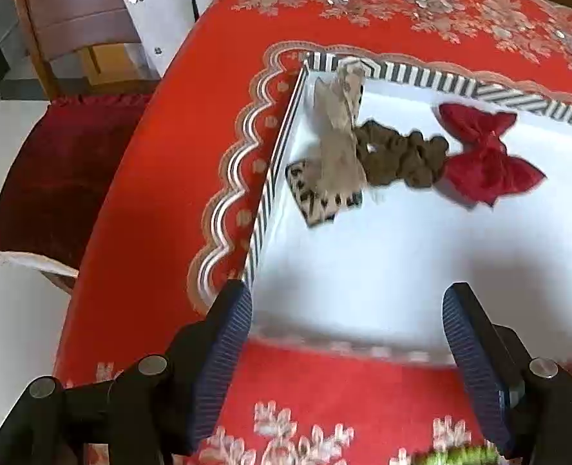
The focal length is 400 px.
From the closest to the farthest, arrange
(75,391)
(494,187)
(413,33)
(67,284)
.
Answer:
(75,391), (494,187), (413,33), (67,284)

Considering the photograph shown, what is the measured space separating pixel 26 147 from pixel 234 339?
2.835 ft

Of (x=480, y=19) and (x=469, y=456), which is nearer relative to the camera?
(x=469, y=456)

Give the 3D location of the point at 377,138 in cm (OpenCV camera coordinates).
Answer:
(6.5, -6.8, 27.6)

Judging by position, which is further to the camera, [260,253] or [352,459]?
[260,253]

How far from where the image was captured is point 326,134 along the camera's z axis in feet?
0.853

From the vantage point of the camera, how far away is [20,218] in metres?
0.645

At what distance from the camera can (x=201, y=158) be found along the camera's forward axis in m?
0.297

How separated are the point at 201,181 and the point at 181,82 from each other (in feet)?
0.387

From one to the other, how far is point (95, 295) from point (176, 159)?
0.394ft

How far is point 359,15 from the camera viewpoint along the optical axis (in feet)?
1.279

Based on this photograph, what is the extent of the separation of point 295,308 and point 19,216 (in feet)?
2.198

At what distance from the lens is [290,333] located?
23.1 centimetres

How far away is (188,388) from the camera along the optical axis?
0.080 meters

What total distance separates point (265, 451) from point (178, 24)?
0.766 metres

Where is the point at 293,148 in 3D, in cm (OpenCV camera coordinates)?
(0.5, -6.3, 29.5)

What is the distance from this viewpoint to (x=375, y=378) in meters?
0.218

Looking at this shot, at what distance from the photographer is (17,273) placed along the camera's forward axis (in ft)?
3.488

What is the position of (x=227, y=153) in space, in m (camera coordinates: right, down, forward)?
(-0.045, -0.059, 0.298)

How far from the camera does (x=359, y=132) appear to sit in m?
0.271

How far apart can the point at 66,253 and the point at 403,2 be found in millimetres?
643

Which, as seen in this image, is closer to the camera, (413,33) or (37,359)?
(413,33)

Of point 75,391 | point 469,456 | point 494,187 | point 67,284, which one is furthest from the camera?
point 67,284
